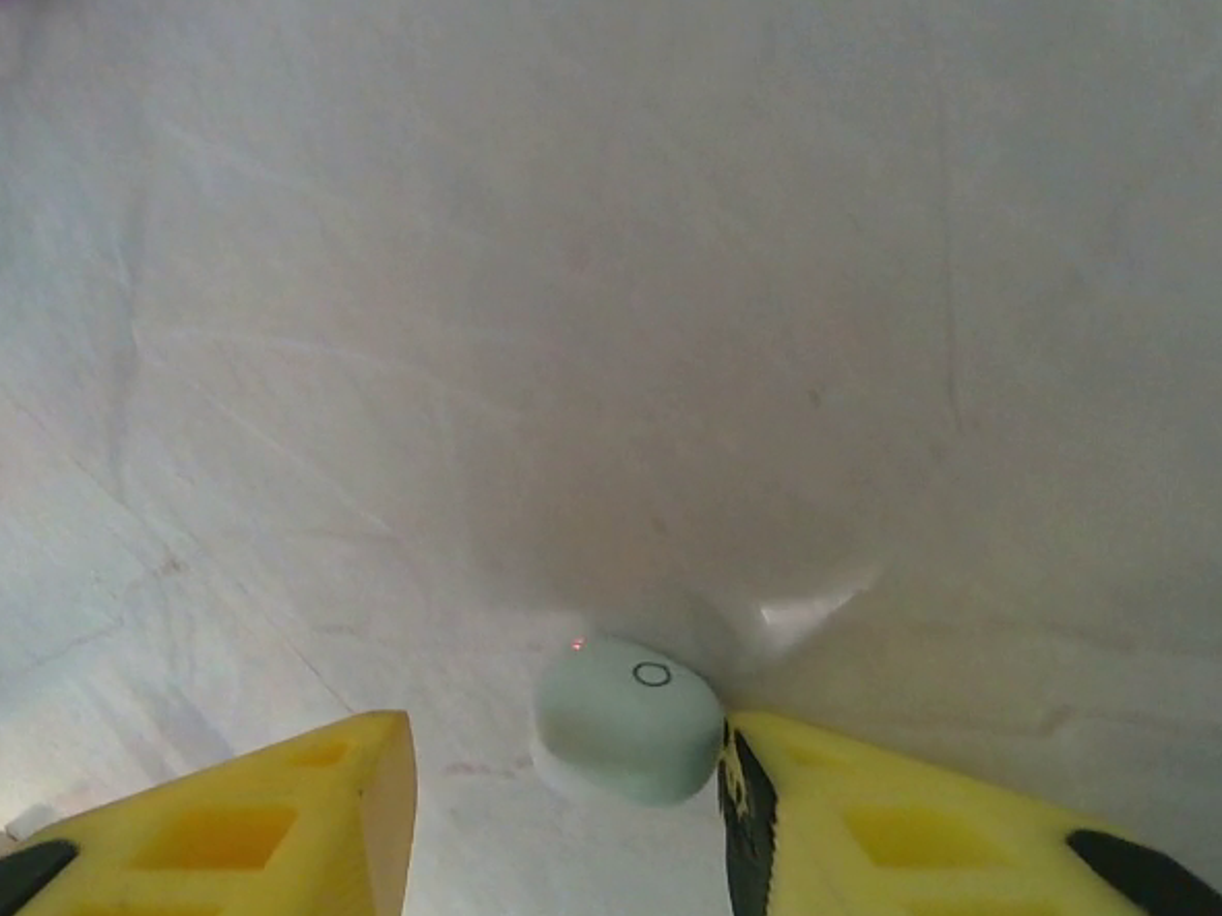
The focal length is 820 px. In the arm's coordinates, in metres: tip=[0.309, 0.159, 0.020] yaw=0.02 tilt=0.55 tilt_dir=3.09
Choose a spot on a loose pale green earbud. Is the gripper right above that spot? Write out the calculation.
Loose pale green earbud: at (629, 720)
Where the gripper would land: (565, 753)
Offset right in the image ≈ 0.008 m
Offset up in the image ≈ 0.008 m
Image right, in the arm's axes = (cos(yaw), sin(yaw)) = (cos(0.02), sin(0.02)) = (1.000, 0.020)
Image up, in the arm's axes = (-sin(yaw), cos(yaw)) = (-0.020, 1.000)
Move = offset right × image right + offset up × image up = 0.008 × (1.000, 0.020) + 0.008 × (-0.020, 1.000) = (0.008, 0.008) m
New position = tip + move = (0.309, 0.159) + (0.008, 0.008) = (0.317, 0.167) m
Length of the move = √(0.008² + 0.008²) = 0.011 m
Lined up (within 0.02 m)? 0.011 < 0.02, so yes
